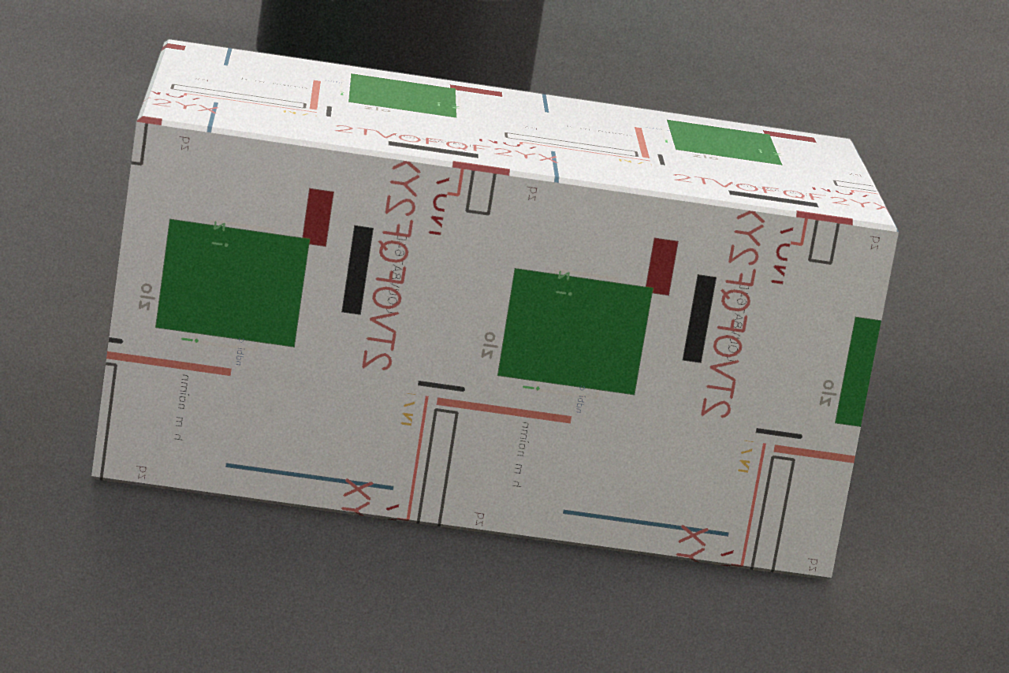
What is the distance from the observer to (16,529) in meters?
0.548

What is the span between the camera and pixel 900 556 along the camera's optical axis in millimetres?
603

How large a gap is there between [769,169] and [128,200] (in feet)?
0.369

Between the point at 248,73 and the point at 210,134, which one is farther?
the point at 248,73

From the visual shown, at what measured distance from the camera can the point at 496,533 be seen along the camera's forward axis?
0.581 m

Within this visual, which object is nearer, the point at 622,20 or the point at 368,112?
the point at 368,112

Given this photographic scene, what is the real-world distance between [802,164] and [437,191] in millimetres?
74

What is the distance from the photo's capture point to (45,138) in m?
0.793

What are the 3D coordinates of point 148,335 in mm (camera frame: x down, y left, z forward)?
(0, 59, 569)

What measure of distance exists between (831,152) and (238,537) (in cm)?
13.3

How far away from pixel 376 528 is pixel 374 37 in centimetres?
31.3

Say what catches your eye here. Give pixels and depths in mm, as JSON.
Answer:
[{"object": "box", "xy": [493, 310], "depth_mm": 569}]

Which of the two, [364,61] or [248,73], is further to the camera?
[364,61]

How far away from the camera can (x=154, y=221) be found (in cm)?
56.3

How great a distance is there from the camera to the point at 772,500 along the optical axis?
58.0 centimetres

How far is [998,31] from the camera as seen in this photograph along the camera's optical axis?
112.0cm

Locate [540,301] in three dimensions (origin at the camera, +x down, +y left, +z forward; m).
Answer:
(-0.006, -0.006, 0.569)

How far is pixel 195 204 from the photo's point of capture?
562mm
